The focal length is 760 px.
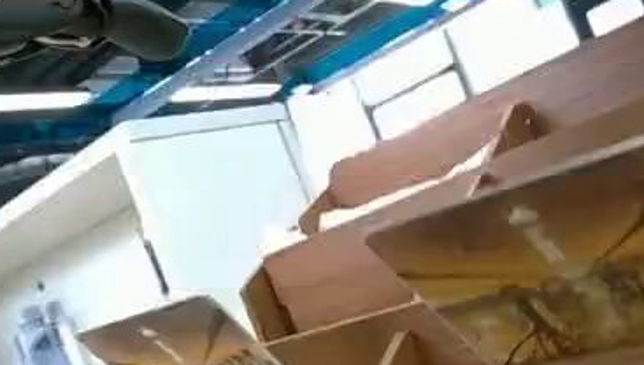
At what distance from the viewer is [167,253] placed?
542mm

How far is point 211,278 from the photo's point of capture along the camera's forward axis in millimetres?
560

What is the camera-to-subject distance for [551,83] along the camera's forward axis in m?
0.28

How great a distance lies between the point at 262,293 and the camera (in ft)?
0.96

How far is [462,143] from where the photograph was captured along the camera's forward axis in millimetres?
299
